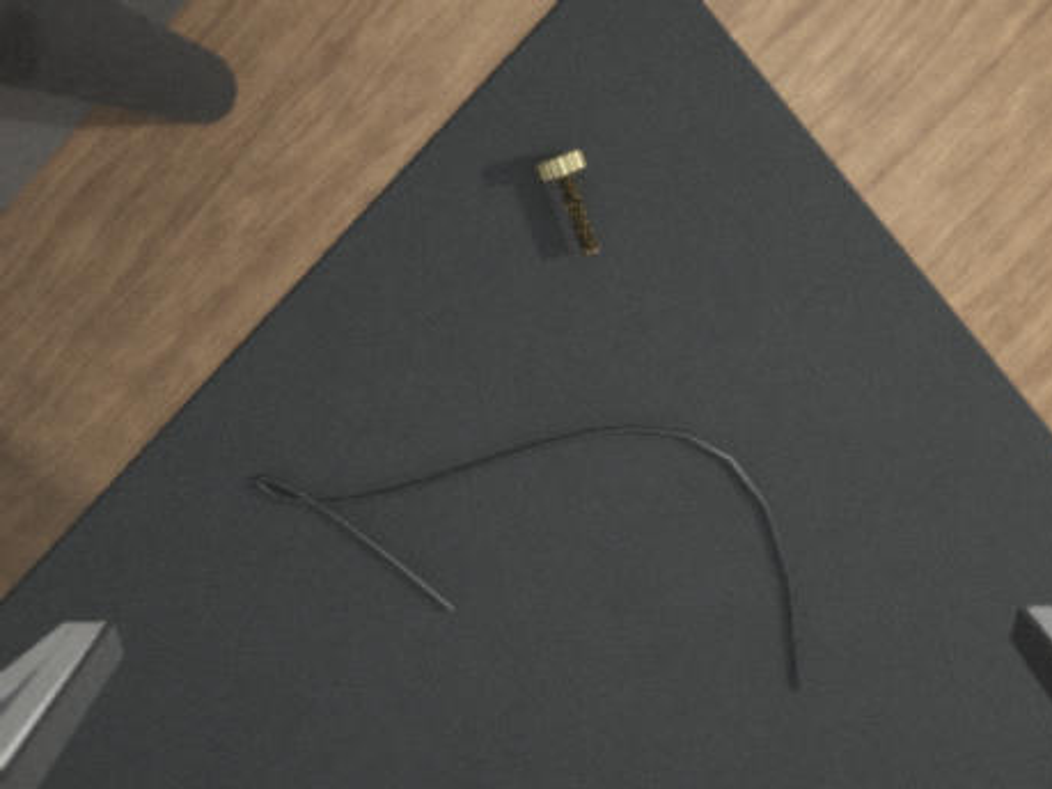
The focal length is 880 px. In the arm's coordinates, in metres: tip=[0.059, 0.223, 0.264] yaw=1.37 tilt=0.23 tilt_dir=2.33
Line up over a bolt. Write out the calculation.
Bolt: at (571, 196)
Going straight down, the gripper lands at: (475, 287)
Gap right in the picture: about 0.039 m
Gap up in the picture: about 0.038 m
Picture right, in the arm's axes = (cos(yaw), sin(yaw)) = (cos(1.37), sin(1.37)) = (0.199, 0.980)
Picture up, in the arm's axes = (-sin(yaw), cos(yaw)) = (-0.980, 0.199)
Move = gap right * picture right + gap up * picture up = 0.039 * (0.199, 0.980) + 0.038 * (-0.980, 0.199) = (-0.029, 0.046) m
Target = tip + move = (0.059, 0.223) + (-0.029, 0.046) = (0.030, 0.269) m
Distance to move = sqrt((-0.029)^2 + 0.046^2) = 0.054 m
Lined up already (within 0.02 m)? 0.054 >= 0.02, so no
